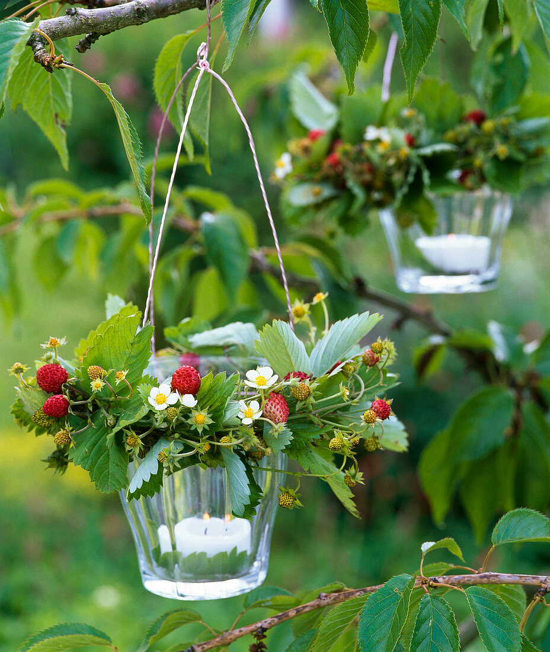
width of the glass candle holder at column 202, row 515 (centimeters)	7.2
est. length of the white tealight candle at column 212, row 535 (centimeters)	3.8
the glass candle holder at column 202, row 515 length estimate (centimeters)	12.0
